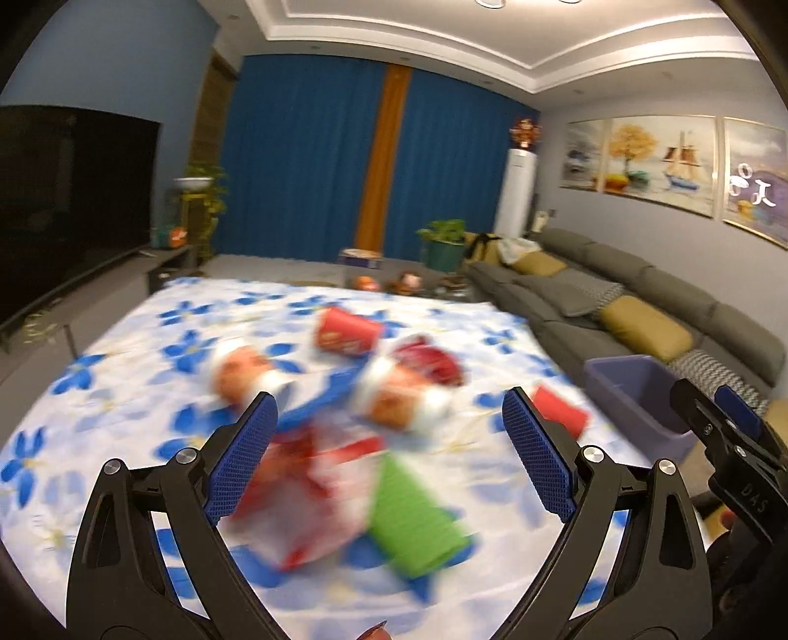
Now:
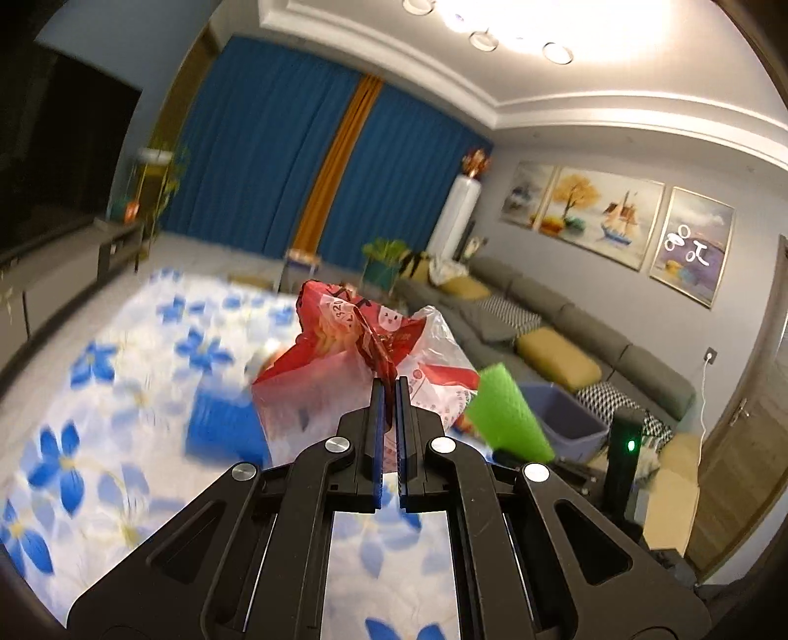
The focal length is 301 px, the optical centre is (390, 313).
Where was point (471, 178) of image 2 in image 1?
[524, 150]
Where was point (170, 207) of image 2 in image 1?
[221, 229]
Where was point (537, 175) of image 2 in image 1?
[589, 133]
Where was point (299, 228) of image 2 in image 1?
[358, 230]
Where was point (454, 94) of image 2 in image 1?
[484, 66]
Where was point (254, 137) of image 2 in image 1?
[294, 147]
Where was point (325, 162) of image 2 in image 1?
[371, 158]
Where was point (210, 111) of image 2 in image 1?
[243, 131]
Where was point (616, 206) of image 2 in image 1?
[674, 149]
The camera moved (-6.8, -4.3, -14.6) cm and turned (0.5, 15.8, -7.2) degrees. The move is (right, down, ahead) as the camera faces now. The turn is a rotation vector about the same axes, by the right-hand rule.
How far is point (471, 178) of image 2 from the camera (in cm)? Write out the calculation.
Match in image 1: (524, 150)
Lens distortion: too large to triangulate
Depth by eye ≈ 336.6 cm
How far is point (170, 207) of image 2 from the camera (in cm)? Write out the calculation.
Match in image 1: (221, 229)
Lens distortion: too large to triangulate
Depth by eye ≈ 249.9 cm
